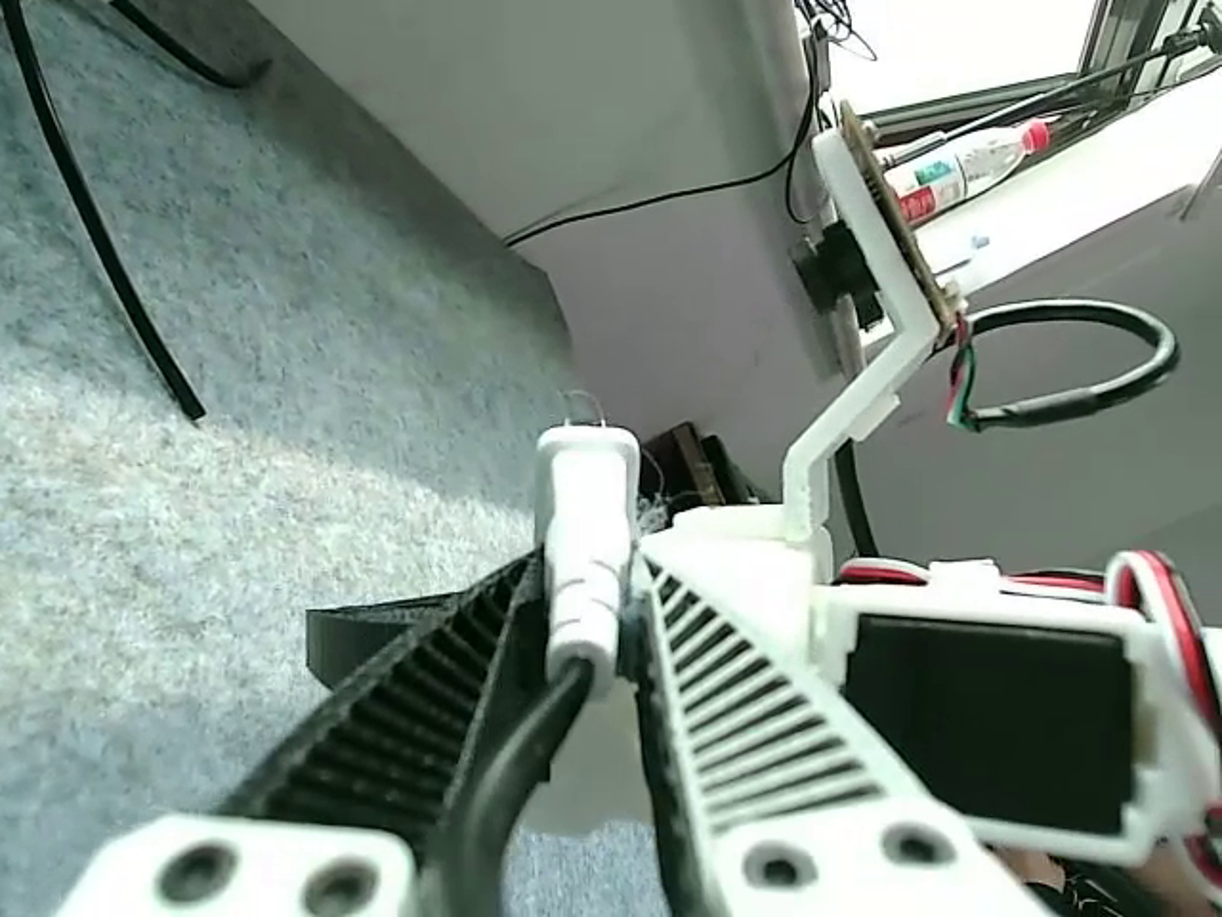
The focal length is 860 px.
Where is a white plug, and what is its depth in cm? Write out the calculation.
Location: (587, 497)
Edge pixels: (545, 565), (629, 565)
Size in pixels = 629 - 545 = 84 px
Real size: about 1.2 cm
Distance = focal length * real size / size in pixels = 860 * 1.2 / 84 = 12.3 cm
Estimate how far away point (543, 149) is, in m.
0.643
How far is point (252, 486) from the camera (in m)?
0.256
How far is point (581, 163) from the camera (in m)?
0.667
